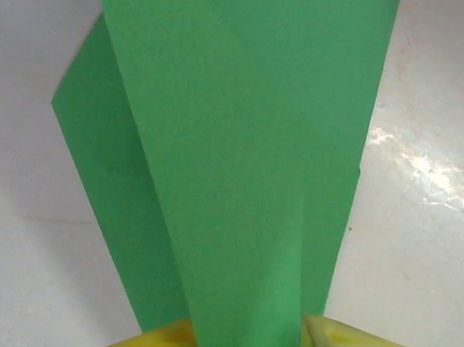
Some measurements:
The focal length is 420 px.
[INFO] the green sheet at (251, 33) from gripper fingertips (inches): 3.5
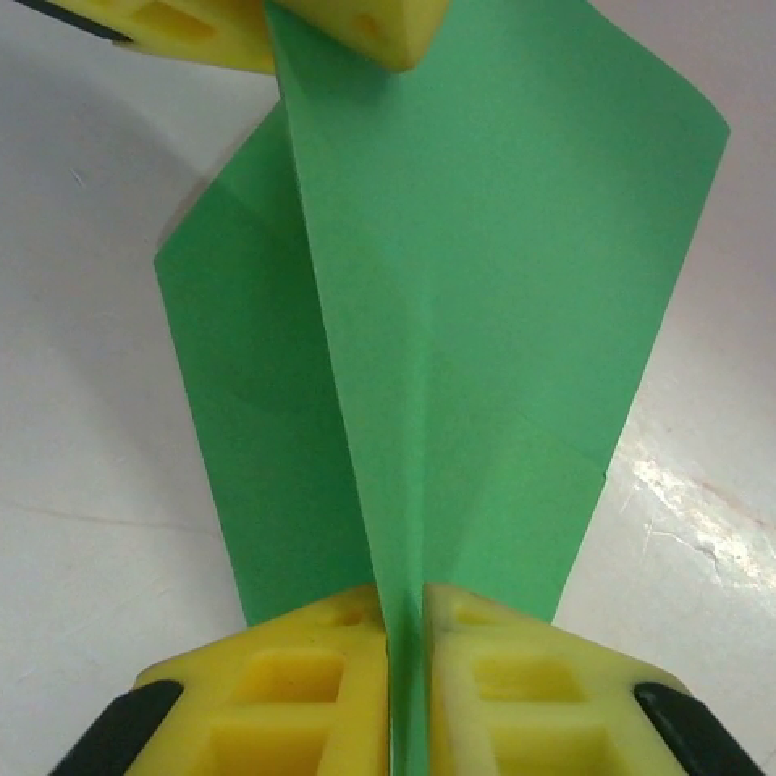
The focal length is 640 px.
[INFO] the green sheet at (416, 286) from gripper fingertips (inches): 2.5
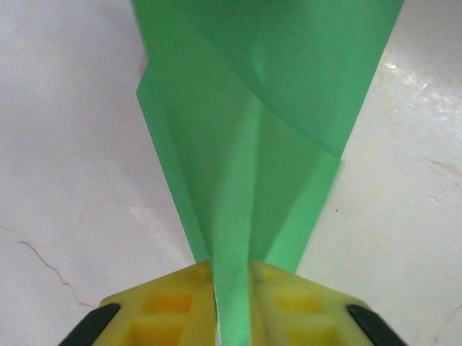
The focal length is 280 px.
[INFO] the green sheet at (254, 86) from gripper fingertips (inches): 3.0
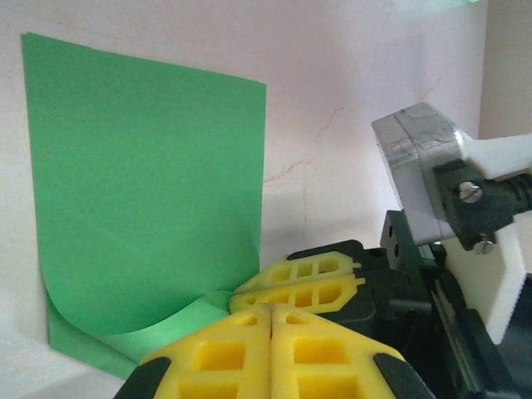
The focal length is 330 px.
[INFO] the green sheet at (148, 147) from gripper fingertips (inches): 3.2
